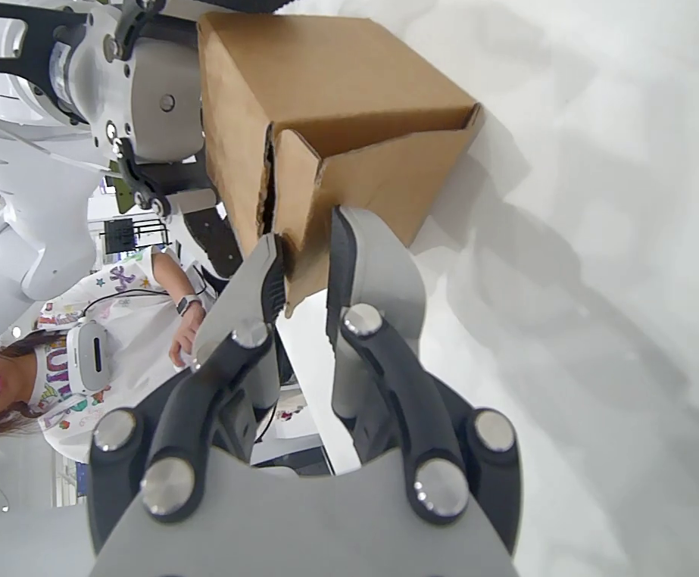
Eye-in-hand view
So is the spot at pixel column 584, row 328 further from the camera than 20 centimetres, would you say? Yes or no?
no
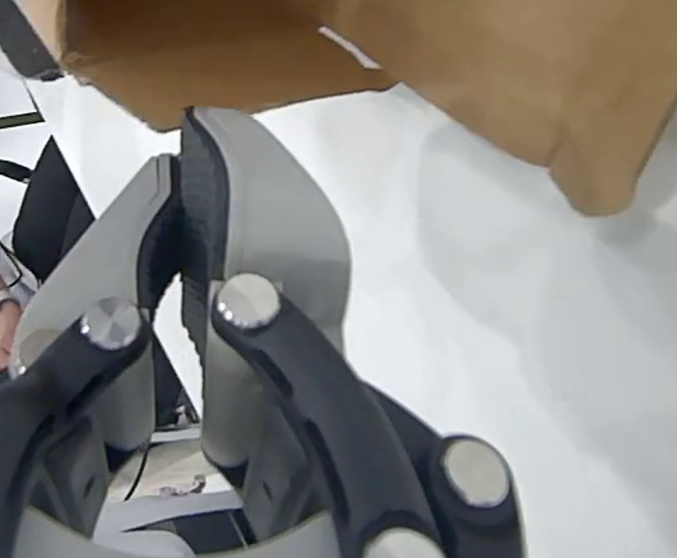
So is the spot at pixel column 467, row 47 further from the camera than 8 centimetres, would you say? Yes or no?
yes
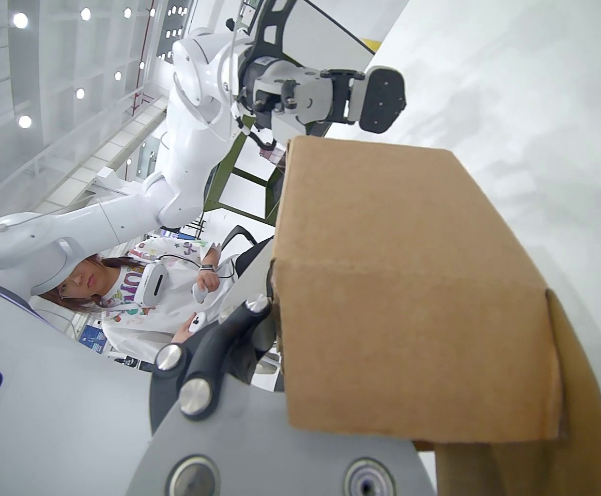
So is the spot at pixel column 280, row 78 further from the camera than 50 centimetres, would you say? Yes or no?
no
